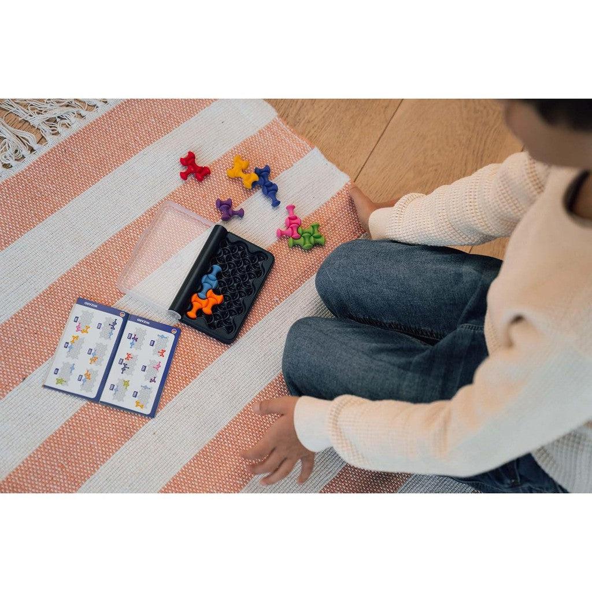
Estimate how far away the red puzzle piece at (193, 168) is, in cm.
92.9
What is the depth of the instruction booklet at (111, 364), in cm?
86.2
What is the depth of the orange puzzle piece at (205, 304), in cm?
87.0
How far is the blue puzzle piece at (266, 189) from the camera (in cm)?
94.4
